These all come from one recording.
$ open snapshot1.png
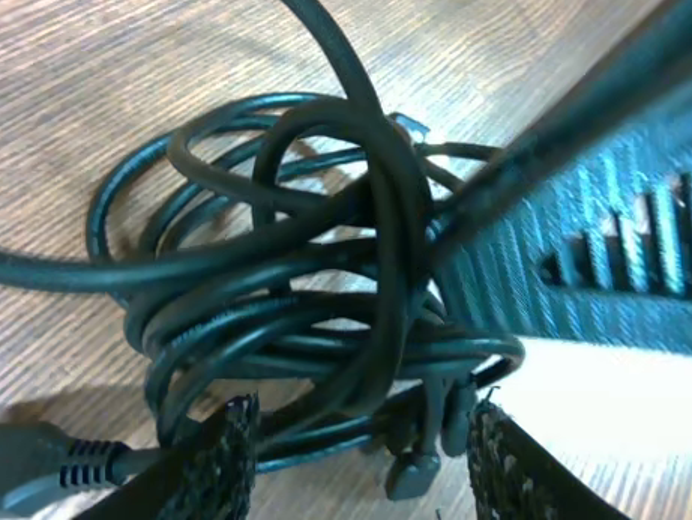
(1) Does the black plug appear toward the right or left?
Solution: Left.
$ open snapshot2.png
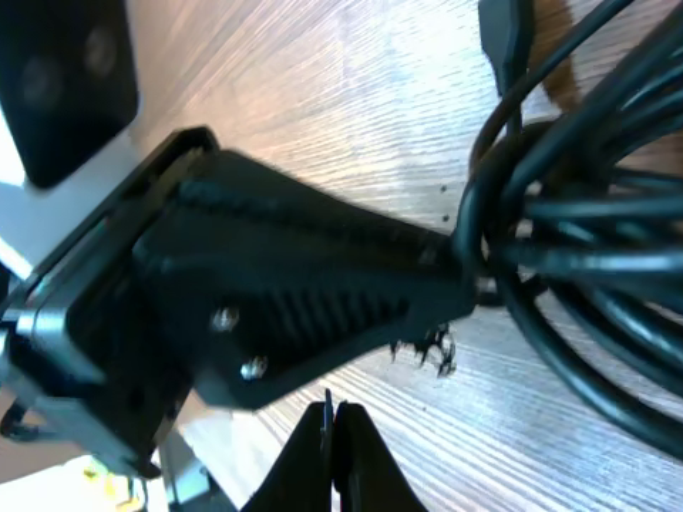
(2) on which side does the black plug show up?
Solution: Right.
